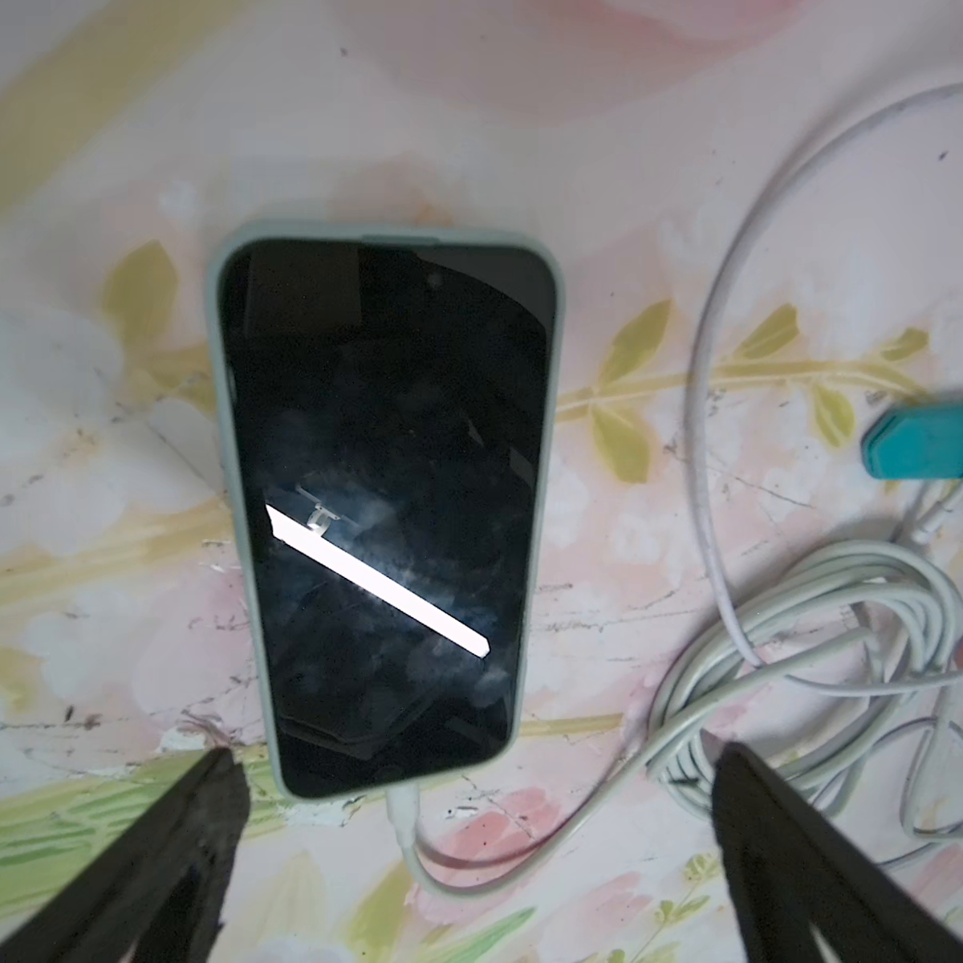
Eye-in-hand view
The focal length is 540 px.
### Determine the vertical component, in the gripper camera image, of the phone at 383,335's offset from the gripper's pointing line.
Options: up by 6 centimeters | down by 6 centimeters
up by 6 centimeters

### Determine the vertical component, in the gripper camera image, of the pale green case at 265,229's offset from the gripper's pointing line.
Options: up by 8 centimeters | down by 8 centimeters
up by 8 centimeters

### distance from camera to the pale green case?
Options: 10 centimeters | 29 centimeters | 17 centimeters | 51 centimeters
10 centimeters

